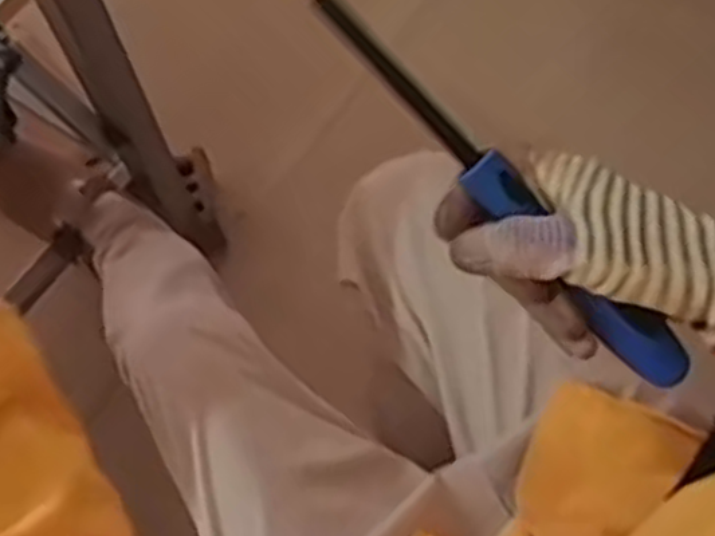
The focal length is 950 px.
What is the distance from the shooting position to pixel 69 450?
401 millimetres

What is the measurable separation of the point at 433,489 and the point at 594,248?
0.28 m

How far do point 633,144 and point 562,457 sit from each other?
1.11 metres

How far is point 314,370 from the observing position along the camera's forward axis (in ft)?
4.53

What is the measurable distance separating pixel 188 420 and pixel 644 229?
0.38 meters

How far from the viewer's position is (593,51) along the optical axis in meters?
1.57

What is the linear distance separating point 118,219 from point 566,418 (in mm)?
587

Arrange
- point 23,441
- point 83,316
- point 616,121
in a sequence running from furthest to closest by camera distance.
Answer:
point 616,121 → point 83,316 → point 23,441

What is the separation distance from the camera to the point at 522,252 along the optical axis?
0.41 meters

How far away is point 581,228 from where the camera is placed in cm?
40.3

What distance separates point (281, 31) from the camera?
1515 mm

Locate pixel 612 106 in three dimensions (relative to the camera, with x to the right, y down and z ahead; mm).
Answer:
(430, -275, 1588)

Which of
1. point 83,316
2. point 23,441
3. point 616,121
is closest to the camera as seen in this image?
point 23,441

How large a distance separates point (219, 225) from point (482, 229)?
894 millimetres

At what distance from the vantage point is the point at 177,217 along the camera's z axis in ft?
3.72

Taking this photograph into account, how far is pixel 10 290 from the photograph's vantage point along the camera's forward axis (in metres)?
1.07

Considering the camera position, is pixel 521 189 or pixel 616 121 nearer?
pixel 521 189

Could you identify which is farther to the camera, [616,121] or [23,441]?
[616,121]

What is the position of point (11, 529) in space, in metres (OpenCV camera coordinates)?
(-0.130, 0.097, 0.368)

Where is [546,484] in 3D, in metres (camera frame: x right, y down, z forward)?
(0.114, 0.128, 0.592)

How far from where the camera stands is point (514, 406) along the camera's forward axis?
0.67 m

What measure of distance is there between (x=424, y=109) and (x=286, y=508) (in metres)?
0.32

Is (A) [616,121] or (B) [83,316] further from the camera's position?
(A) [616,121]
